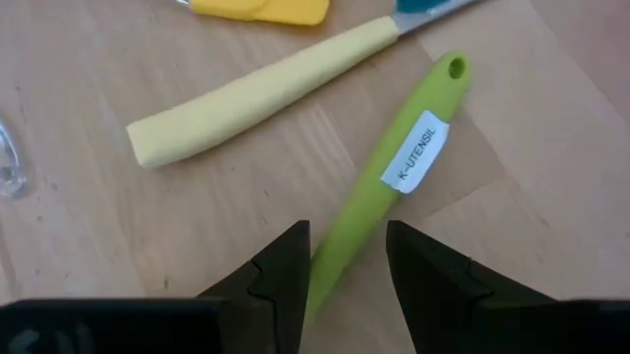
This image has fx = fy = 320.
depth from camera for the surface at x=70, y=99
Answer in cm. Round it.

12 centimetres.

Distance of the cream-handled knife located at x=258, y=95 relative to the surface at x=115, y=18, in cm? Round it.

7 centimetres.

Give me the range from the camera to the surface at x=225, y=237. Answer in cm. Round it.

11 centimetres.

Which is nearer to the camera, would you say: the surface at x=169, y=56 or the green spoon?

The green spoon.

